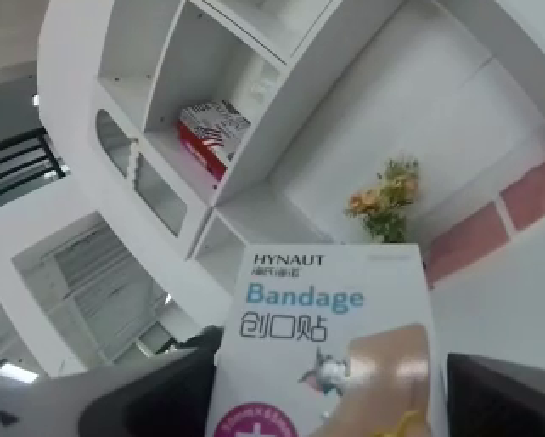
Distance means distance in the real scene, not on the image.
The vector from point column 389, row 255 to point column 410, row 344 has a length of 40 mm.
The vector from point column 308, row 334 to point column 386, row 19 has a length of 673 mm.
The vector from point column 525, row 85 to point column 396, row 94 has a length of 294 mm.
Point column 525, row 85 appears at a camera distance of 334 mm.
